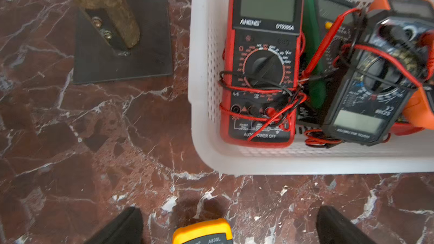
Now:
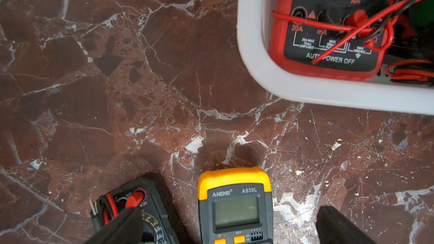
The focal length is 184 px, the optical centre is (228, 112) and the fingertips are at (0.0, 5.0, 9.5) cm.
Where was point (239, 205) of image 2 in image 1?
out of view
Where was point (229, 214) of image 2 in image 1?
out of view
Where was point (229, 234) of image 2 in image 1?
out of view
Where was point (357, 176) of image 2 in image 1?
[302, 215]
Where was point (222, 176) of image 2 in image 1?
[191, 231]
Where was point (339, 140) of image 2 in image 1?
[285, 187]
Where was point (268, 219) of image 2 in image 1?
out of view
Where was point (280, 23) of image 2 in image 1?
[224, 114]
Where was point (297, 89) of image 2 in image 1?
[236, 168]
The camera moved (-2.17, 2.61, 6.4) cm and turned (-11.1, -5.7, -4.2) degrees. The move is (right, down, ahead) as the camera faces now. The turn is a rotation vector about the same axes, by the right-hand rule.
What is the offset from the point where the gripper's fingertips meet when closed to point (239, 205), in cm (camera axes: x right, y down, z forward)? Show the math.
Match in image 1: out of view, so can't triangulate
Depth ≈ 16.7 cm
Right of the camera ≈ 1.0 cm
Down from the camera ≈ 7.9 cm
Offset = (right, down, depth) − fingertips = (1.0, 7.9, 16.7) − (0.0, 5.0, 9.5) = (1.0, 2.9, 7.2) cm
Between the fingers? no
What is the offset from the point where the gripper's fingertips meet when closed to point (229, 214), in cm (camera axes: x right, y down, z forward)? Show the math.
Match in image 1: out of view, so can't triangulate
Depth ≈ 16.5 cm
Right of the camera ≈ 0.1 cm
Down from the camera ≈ 8.6 cm
Offset = (right, down, depth) − fingertips = (0.1, 8.6, 16.5) − (0.0, 5.0, 9.5) = (0.1, 3.6, 7.0) cm
Between the fingers? no
